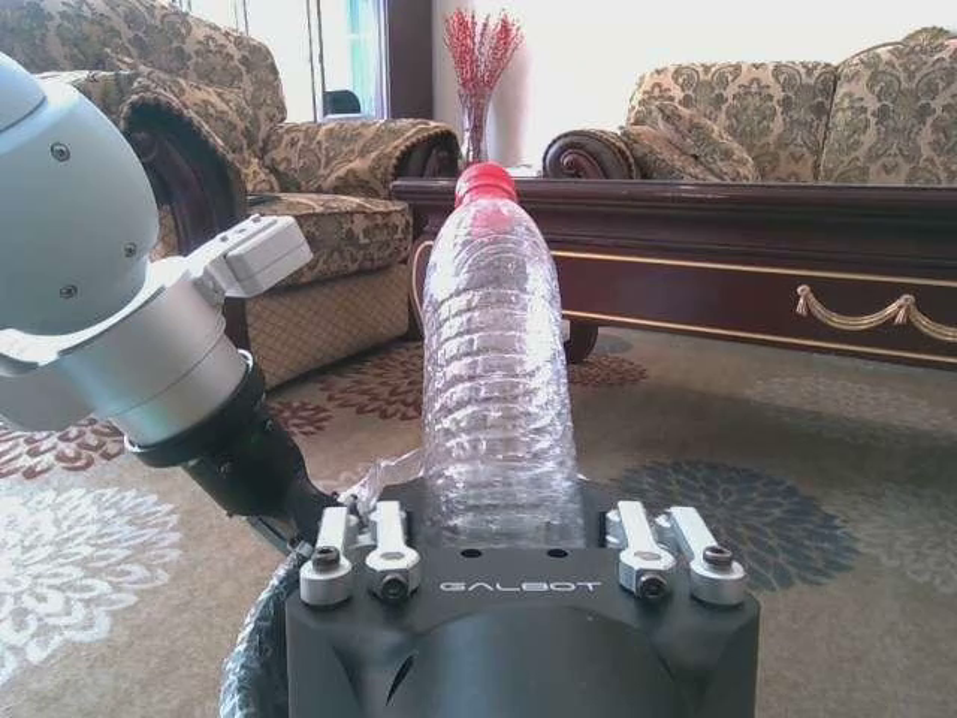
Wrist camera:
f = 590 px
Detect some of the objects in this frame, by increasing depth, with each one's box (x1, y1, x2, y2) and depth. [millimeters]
1. dark wooden coffee table: [393, 180, 957, 368], 703 mm
2. floral cushion: [0, 0, 286, 147], 1313 mm
3. floral cushion: [250, 193, 411, 286], 1360 mm
4. floral armchair: [0, 0, 458, 386], 1560 mm
5. floral cushion: [265, 120, 458, 199], 1725 mm
6. floral cushion: [643, 102, 758, 182], 1897 mm
7. floral cushion: [621, 126, 718, 181], 1928 mm
8. floral cushion: [821, 28, 957, 184], 1994 mm
9. floral armchair: [543, 28, 957, 184], 2009 mm
10. floral cushion: [628, 61, 836, 181], 2148 mm
11. glass vase: [461, 100, 489, 168], 2896 mm

